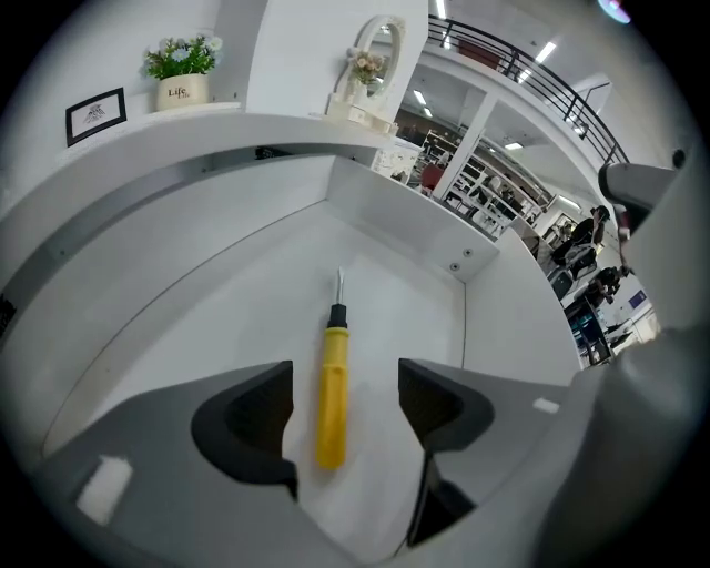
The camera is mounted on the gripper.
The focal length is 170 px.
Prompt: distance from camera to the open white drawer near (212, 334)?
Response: ~11.2 cm

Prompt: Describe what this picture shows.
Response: A gripper is reaching into a white drawer that holds a yellow-handled screwdriver, with a flower pot and a framed picture on the surface above and a large indoor workspace in the background.

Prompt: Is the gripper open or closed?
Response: The gripper is open.

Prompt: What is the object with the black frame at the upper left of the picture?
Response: It is a small framed picture.

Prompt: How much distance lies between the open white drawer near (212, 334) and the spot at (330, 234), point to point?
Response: ~17.9 cm

